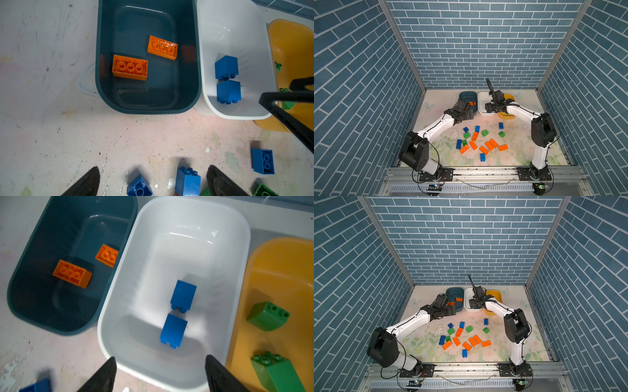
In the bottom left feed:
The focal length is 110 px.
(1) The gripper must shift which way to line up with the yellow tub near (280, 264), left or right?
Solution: Easy: right.
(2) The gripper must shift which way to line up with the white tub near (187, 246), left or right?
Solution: Easy: right.
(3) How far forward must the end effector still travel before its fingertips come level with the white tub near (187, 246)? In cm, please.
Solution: 18.0cm from the fingertips.
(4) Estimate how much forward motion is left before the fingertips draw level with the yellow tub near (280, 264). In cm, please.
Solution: 11.4cm forward.
